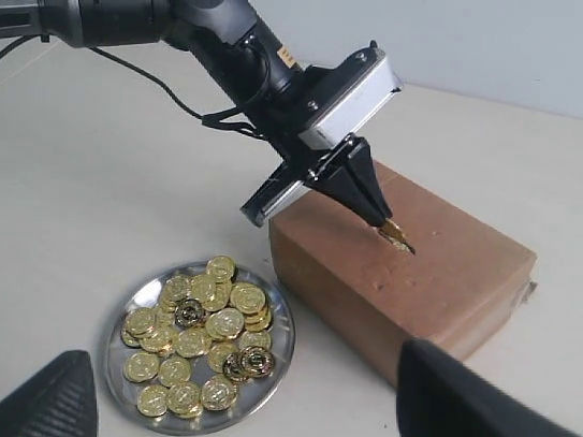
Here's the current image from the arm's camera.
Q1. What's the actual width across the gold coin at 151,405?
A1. 0.028 m

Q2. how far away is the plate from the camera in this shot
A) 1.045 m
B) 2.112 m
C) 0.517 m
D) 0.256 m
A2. C

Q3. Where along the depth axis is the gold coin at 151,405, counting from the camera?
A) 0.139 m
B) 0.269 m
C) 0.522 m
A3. C

